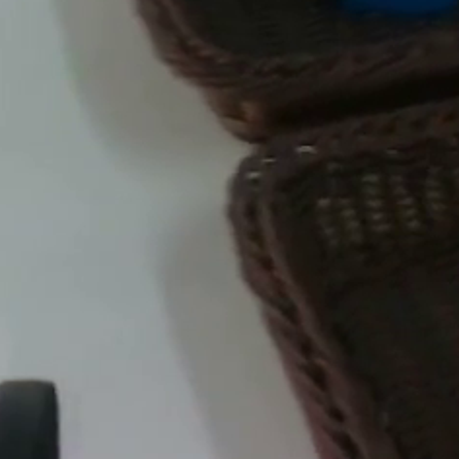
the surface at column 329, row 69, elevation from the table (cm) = 6.7
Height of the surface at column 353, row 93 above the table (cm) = 5.5
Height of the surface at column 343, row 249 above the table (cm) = 2.0
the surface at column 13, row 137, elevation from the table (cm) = 0.0
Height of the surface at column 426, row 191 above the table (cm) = 3.6
